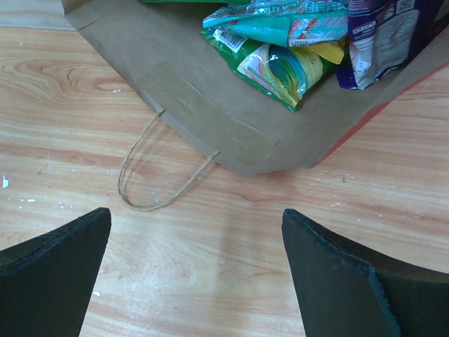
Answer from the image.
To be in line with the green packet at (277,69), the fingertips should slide 7.3 cm right.
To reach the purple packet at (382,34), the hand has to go right.
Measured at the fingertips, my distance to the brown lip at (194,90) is 19.0 cm.
